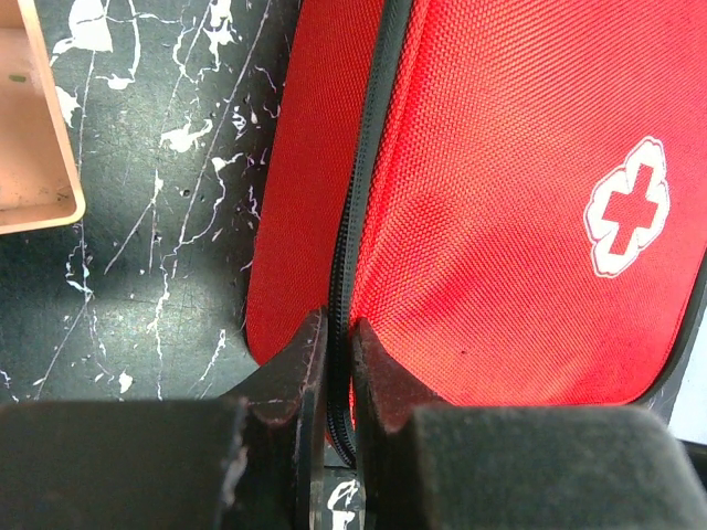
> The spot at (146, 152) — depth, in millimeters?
approx. 175 mm
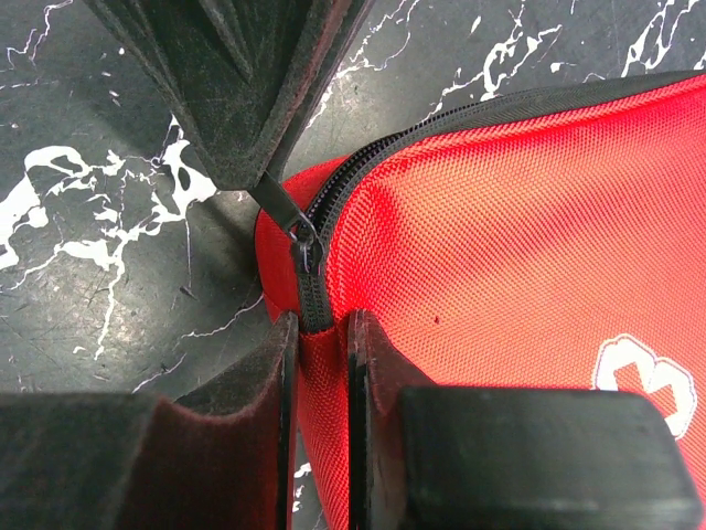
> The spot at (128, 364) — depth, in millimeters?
approx. 196 mm
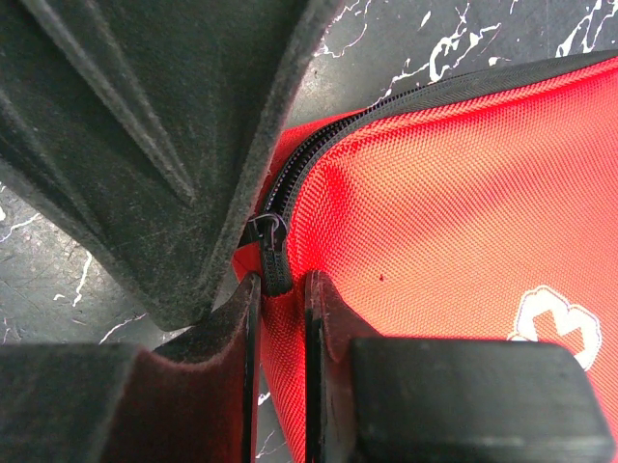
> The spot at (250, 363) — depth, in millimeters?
approx. 81 mm
